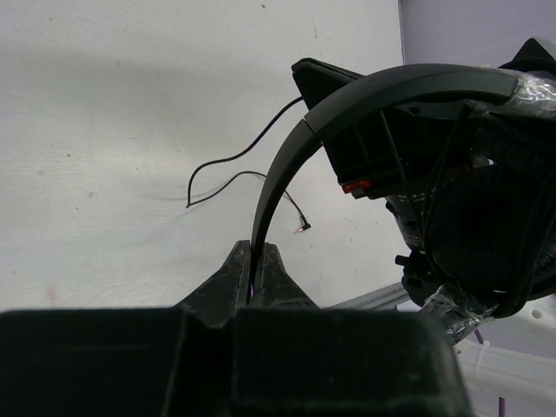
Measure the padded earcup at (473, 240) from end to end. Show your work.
Real size ≈ 6.4 cm
Edges: (463, 281), (493, 165)
Apparent size = sqrt((493 - 463)^2 + (281 - 165)^2) = 120 px
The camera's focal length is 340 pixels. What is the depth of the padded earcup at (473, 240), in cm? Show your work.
Distance = focal length * real size / apparent size = 340 * 6.4 / 120 = 18.1 cm
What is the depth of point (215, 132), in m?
0.455
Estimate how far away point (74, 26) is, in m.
0.356
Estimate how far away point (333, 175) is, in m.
0.593
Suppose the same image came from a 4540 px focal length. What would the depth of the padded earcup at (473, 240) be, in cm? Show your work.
Distance = focal length * real size / apparent size = 4540 * 6.4 / 120 = 242.1 cm
